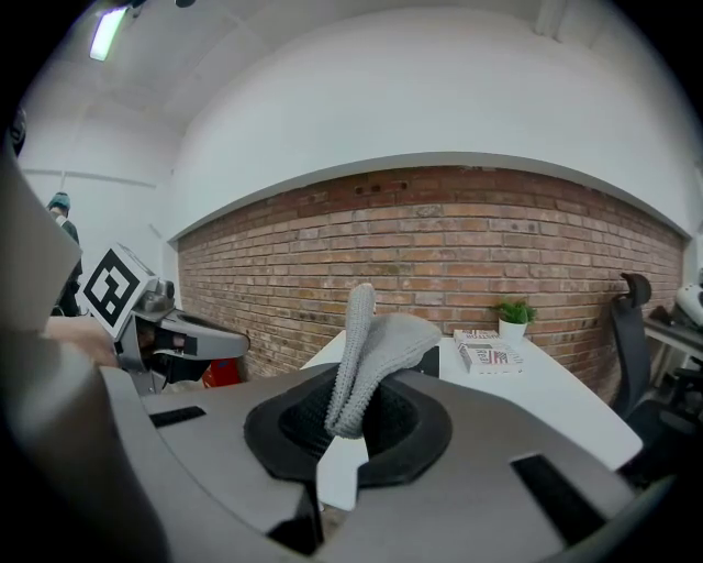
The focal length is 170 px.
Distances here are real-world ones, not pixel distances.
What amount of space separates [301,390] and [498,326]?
78.0 cm

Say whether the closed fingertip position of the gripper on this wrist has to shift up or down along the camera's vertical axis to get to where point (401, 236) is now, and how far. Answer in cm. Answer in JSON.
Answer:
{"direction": "up", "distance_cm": 23.2}

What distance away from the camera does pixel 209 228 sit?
3.696ft

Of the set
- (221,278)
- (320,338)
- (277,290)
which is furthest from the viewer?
(221,278)

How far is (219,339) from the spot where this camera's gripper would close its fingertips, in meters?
0.143

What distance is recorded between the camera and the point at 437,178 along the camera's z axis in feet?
1.874

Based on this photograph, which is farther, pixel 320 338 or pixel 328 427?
pixel 320 338

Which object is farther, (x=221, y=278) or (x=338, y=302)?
(x=221, y=278)

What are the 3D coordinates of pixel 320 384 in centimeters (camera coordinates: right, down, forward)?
(-1.6, 4.9, 7.0)

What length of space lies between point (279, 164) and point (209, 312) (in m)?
1.400

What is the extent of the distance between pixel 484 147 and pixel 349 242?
638 millimetres

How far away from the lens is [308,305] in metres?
0.818

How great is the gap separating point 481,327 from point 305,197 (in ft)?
3.285

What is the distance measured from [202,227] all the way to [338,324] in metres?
1.554

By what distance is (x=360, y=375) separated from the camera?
0.257ft

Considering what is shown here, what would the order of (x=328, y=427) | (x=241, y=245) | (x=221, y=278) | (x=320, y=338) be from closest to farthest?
1. (x=328, y=427)
2. (x=320, y=338)
3. (x=241, y=245)
4. (x=221, y=278)

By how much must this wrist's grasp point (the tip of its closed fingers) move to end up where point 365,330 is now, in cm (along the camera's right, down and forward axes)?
(1.4, -2.2, -0.4)

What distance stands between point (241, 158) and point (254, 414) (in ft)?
3.991

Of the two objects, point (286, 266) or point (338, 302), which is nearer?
point (338, 302)

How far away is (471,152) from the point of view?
1.321 ft

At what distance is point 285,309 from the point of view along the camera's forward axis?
87.4 centimetres

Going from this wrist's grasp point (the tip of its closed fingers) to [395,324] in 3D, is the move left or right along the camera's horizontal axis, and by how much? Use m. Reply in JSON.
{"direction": "right", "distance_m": 0.035}

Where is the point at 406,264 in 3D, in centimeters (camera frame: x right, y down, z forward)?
(21.3, -6.8, 64.6)

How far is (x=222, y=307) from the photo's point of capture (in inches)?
43.86

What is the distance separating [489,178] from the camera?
0.498 m

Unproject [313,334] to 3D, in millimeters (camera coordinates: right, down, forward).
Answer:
(-208, 277, 823)

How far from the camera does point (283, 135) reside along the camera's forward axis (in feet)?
2.060
